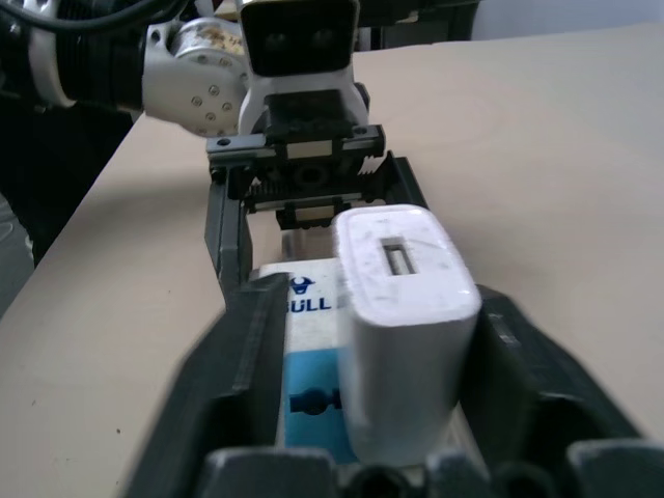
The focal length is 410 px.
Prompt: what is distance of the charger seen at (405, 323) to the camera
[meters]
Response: 0.070 m

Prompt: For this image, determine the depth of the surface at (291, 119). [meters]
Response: 0.167 m

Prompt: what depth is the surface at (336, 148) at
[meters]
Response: 0.167 m

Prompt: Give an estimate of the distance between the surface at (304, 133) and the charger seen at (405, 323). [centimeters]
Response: 11.1 cm

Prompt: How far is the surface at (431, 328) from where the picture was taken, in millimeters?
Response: 70 mm

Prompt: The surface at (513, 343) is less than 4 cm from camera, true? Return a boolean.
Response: false

